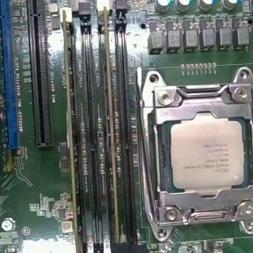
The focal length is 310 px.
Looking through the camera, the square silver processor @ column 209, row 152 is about 0.18 m away.
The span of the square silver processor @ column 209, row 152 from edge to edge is 0.04 m.
